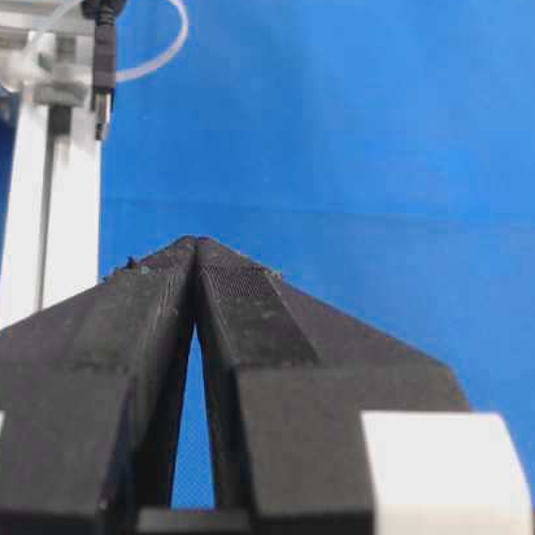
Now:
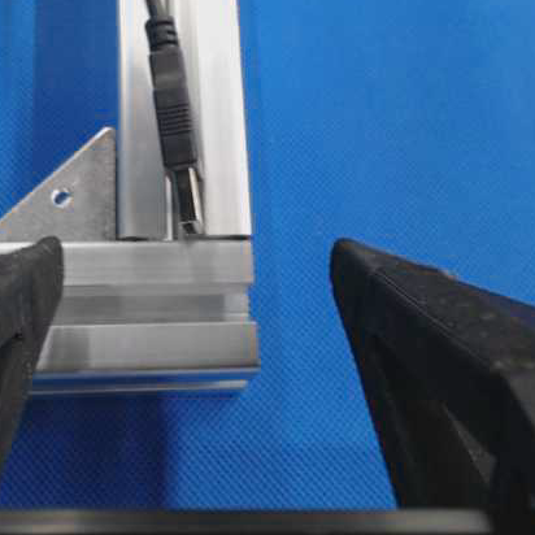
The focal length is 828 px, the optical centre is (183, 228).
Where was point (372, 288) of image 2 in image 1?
on the gripper
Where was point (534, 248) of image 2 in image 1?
out of view
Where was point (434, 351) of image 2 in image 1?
on the gripper
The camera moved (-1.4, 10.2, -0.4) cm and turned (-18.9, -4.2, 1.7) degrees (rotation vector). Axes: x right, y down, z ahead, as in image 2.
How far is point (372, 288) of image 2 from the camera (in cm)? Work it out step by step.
In image 1: it moves with the camera, so can't triangulate
Estimated depth ≈ 13.1 cm
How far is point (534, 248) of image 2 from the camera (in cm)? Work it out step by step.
In image 1: out of view, so can't triangulate
Estimated depth ≈ 21.9 cm
